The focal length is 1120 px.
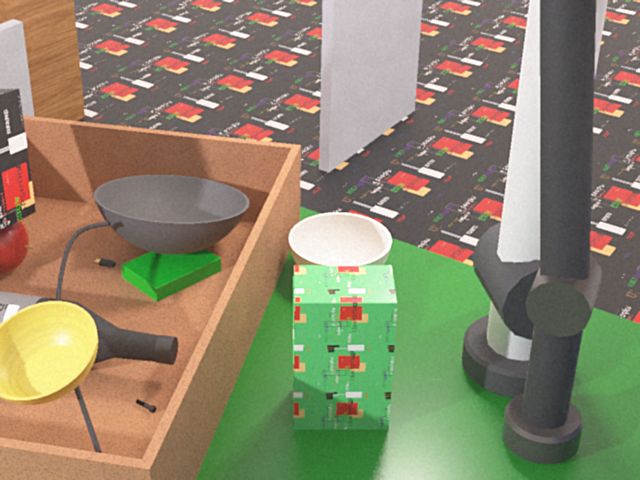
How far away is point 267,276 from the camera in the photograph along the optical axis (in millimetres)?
1306

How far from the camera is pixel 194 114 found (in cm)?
358.8

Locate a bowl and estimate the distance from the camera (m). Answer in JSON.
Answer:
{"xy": [45, 352], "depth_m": 1.088}

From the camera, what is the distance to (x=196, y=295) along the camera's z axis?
1.34 m

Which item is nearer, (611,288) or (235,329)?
(235,329)

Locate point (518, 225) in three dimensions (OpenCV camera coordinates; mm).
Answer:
(197, -14, 1111)

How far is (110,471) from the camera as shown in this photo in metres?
0.93

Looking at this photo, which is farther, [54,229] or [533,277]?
[54,229]

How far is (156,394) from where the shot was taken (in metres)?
1.18

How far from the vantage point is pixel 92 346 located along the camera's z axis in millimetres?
1037

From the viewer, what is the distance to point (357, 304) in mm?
1059

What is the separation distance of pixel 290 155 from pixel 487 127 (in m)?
2.24

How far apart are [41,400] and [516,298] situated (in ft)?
1.54

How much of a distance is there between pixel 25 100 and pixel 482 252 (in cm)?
87.8

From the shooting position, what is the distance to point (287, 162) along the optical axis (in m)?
1.38

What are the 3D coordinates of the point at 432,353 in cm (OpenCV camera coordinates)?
(12.6, 12.7, 125.3)

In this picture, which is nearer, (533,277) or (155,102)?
(533,277)

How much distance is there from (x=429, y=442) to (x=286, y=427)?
146 millimetres
